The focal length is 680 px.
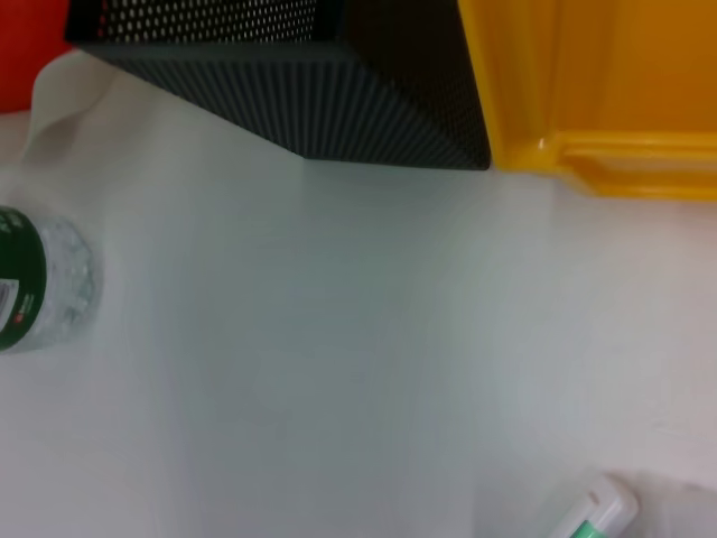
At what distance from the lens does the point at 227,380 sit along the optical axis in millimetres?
254

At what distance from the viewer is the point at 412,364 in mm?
223

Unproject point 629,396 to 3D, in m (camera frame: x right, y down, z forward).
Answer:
(0.075, 0.036, 0.195)

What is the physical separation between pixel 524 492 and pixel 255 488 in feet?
0.32

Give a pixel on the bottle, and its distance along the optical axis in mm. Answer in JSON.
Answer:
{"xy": [34, 281], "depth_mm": 254}

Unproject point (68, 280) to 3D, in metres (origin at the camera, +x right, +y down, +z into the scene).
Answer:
(-0.117, 0.004, 0.270)

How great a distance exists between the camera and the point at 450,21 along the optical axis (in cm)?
17.1

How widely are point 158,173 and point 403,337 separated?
12.6 cm

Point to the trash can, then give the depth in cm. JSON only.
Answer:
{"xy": [594, 90], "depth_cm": 20.2}

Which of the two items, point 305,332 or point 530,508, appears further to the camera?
point 305,332

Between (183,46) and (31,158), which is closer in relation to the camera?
(183,46)

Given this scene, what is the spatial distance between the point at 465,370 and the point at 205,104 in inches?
4.41

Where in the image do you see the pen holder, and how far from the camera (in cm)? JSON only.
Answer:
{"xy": [337, 90], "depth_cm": 15.1}

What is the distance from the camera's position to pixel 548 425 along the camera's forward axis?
0.20 metres

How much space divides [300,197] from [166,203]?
62 mm

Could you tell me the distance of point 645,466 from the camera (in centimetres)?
19.2

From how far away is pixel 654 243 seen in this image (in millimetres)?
196

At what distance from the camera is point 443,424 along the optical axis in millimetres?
217

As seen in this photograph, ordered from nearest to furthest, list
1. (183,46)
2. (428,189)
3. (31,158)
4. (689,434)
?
(183,46) → (689,434) → (428,189) → (31,158)

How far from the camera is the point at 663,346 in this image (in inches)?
7.59
